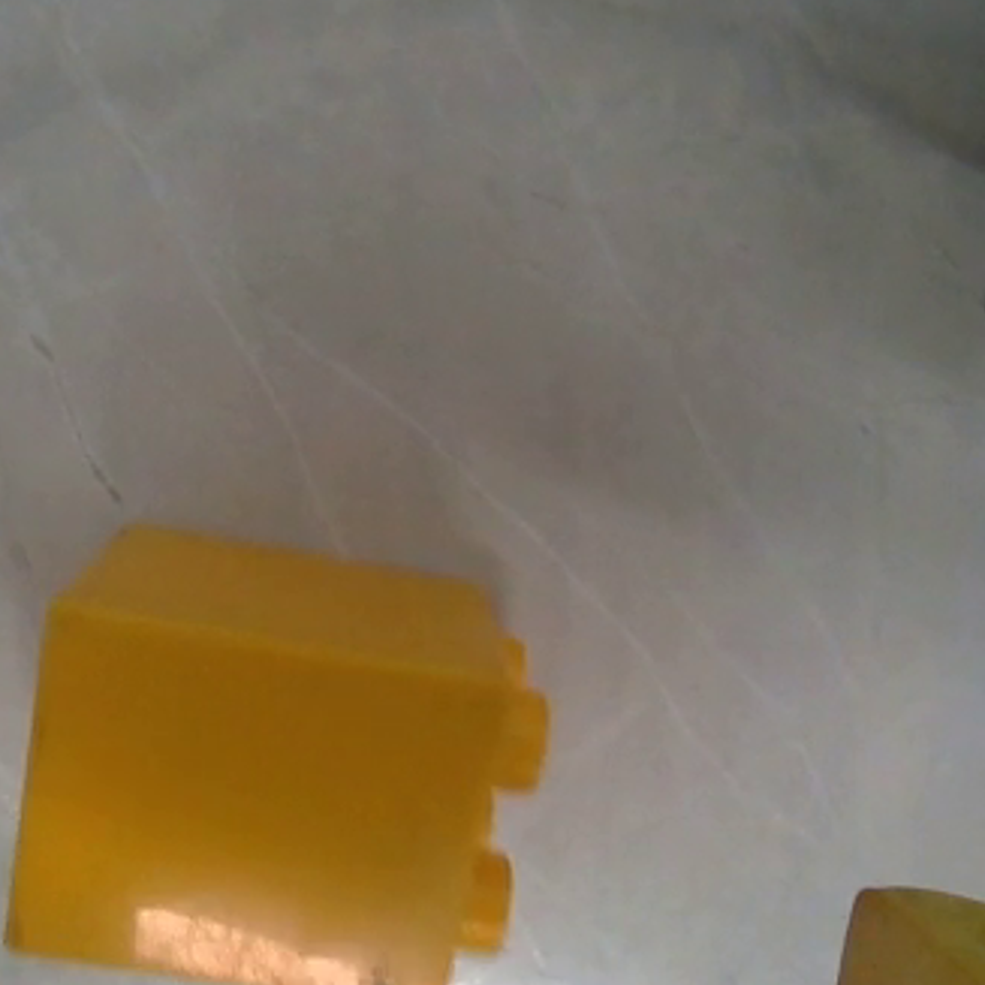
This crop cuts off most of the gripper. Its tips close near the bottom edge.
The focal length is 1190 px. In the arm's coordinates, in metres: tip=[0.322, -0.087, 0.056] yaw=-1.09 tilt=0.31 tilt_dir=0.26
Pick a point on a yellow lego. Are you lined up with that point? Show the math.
Yellow lego: at (269, 769)
Where the gripper would land: (405, 916)
Error right in the picture ≈ -0.011 m
Error up in the picture ≈ 0.014 m
Picture right, in the arm's axes = (cos(yaw), sin(yaw)) = (cos(-1.09), sin(-1.09)) = (0.462, -0.887)
Picture up, in the arm's axes = (-sin(yaw), cos(yaw)) = (0.887, 0.462)
Move = error right × picture right + error up × picture up = -0.011 × (0.462, -0.887) + 0.014 × (0.887, 0.462) = (0.007, 0.016) m
New position = tip + move = (0.322, -0.087) + (0.007, 0.016) = (0.329, -0.071) m
Distance to move = √(0.007² + 0.016²) = 0.017 m
Lined up (within 0.02 m)? 0.017 < 0.02, so yes
